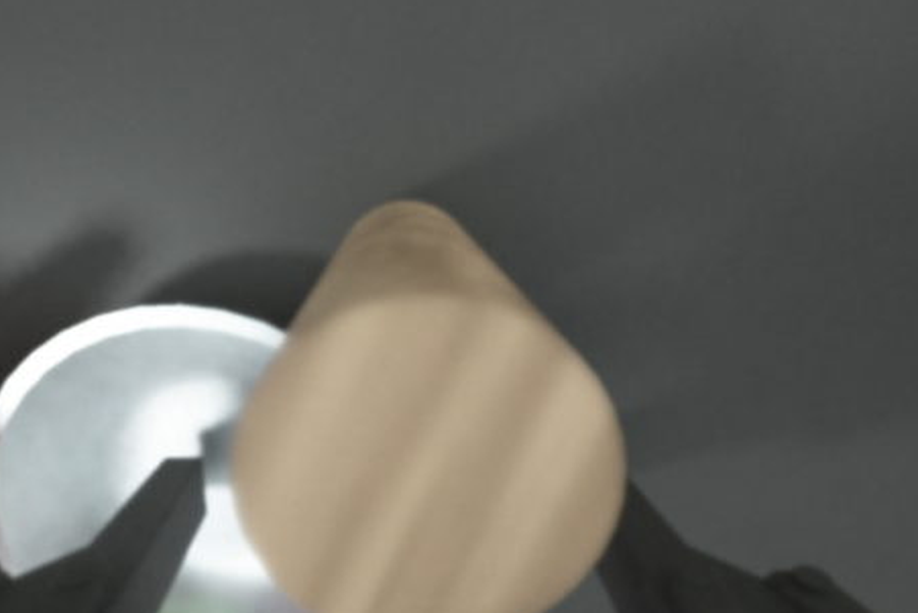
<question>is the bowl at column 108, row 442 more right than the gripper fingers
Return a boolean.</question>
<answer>false</answer>
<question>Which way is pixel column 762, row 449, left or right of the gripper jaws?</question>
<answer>right</answer>
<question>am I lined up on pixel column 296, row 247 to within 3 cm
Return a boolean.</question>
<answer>false</answer>
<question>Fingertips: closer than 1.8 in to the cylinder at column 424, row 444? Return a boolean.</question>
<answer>false</answer>
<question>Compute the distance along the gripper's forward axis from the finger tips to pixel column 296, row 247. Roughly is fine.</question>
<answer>1 cm</answer>
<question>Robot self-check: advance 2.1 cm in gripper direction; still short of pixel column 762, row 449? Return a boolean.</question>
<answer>false</answer>
